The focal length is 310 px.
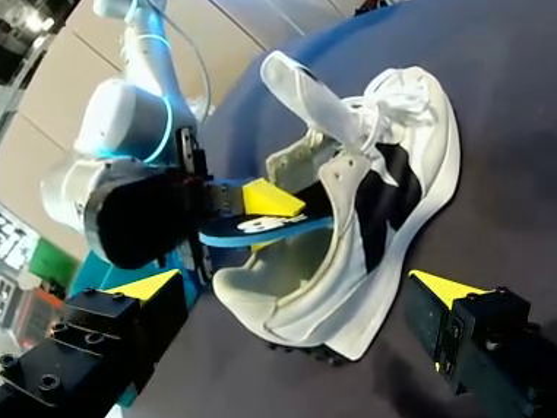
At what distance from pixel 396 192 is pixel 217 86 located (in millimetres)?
2154

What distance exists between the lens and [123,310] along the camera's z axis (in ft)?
0.242

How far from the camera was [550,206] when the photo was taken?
0.522 feet

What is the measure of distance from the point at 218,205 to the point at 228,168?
418 millimetres

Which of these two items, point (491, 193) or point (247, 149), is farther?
point (247, 149)

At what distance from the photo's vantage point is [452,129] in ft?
0.761

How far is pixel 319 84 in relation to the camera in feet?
0.613

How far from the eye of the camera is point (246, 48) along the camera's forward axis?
2.068m

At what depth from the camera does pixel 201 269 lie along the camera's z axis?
0.877 feet

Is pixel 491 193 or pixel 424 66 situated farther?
pixel 424 66

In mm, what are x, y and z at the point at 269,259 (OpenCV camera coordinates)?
(-7, 37, 225)

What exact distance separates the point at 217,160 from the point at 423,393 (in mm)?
655

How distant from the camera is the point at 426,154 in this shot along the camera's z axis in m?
0.222

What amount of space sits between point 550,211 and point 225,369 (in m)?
0.360

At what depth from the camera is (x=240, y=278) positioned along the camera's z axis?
0.209m

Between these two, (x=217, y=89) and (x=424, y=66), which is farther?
(x=217, y=89)

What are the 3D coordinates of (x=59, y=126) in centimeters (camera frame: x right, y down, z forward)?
(-171.1, -55.3, 189.0)

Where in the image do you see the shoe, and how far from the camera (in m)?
[373, 211], 0.207 m
